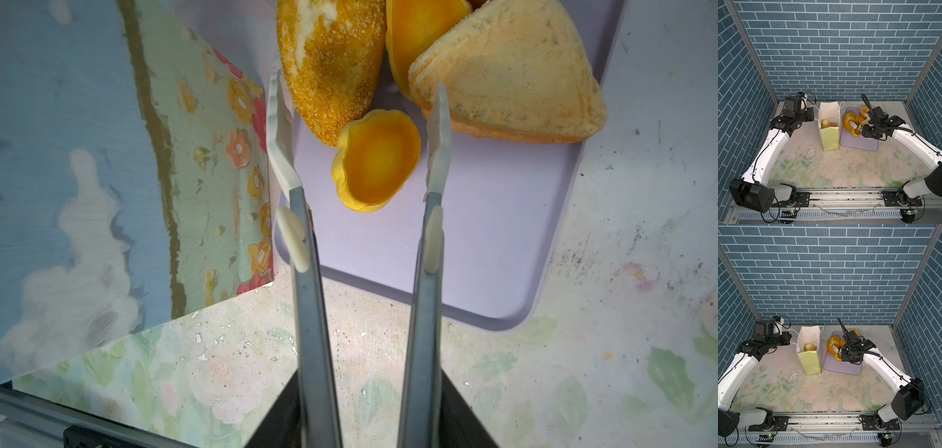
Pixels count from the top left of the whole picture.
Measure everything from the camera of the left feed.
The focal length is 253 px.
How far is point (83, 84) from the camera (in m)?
0.13
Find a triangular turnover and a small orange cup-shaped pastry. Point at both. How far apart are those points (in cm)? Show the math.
Triangular turnover: pixel (513, 77), depth ≈ 18.5 cm
Small orange cup-shaped pastry: pixel (377, 163), depth ≈ 21.2 cm
Gap across the image ≈ 11.1 cm
Depth gap = 21.2 − 18.5 = 2.7 cm
Straight-line distance = √(gap across the image² + depth gap²) = √(11.1² + 2.7²) = 11.4 cm
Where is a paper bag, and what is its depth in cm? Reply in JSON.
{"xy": [97, 155], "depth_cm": 13.4}
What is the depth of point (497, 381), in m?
0.25
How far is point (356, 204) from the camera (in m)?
0.21
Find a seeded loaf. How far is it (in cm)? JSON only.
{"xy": [329, 58], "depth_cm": 20.3}
